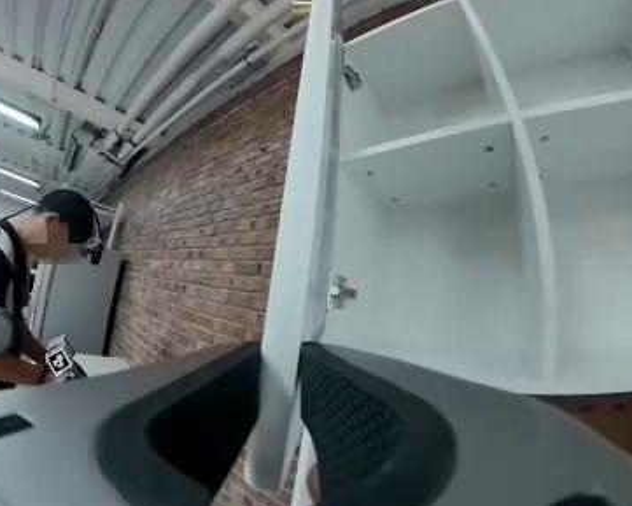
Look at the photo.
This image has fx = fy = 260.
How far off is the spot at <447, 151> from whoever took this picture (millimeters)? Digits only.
359
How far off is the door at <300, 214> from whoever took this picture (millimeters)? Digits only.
116
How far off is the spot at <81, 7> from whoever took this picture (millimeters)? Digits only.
888
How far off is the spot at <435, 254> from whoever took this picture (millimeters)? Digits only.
518
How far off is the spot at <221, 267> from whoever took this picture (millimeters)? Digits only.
1064
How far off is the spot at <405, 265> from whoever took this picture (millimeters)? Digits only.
545
